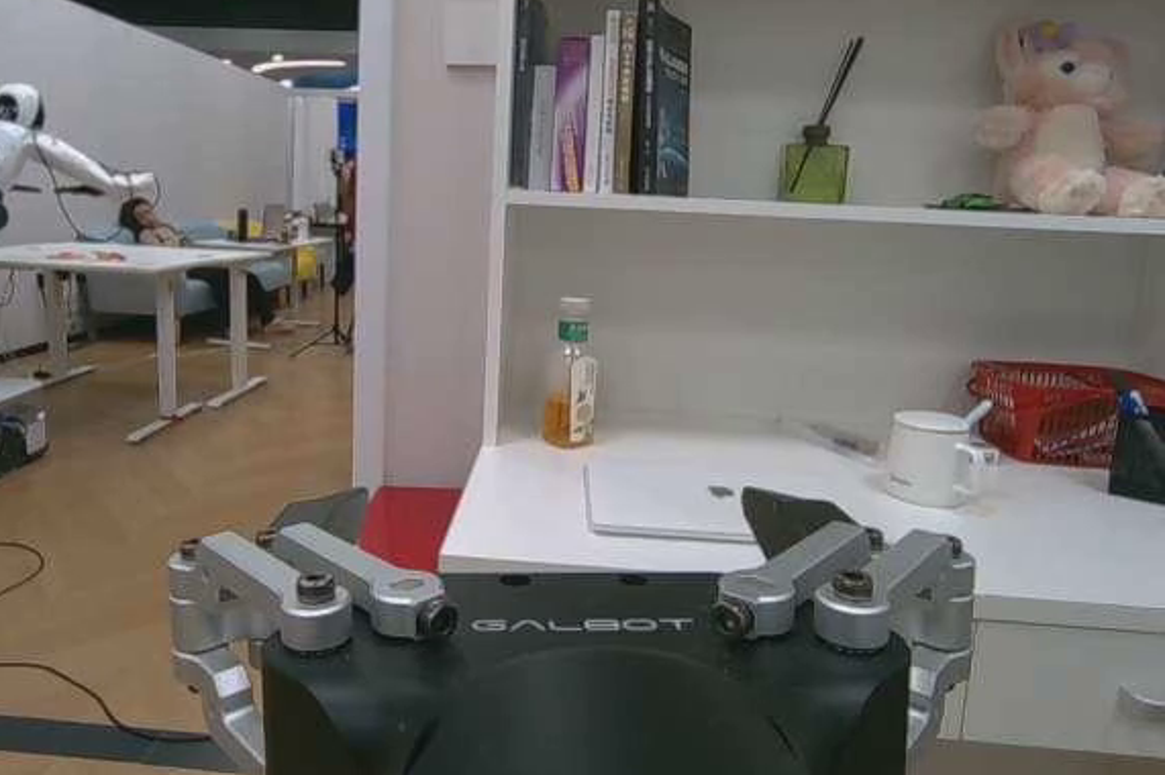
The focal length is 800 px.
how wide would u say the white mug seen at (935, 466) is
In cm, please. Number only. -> 11.0
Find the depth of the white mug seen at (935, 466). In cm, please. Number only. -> 89.3
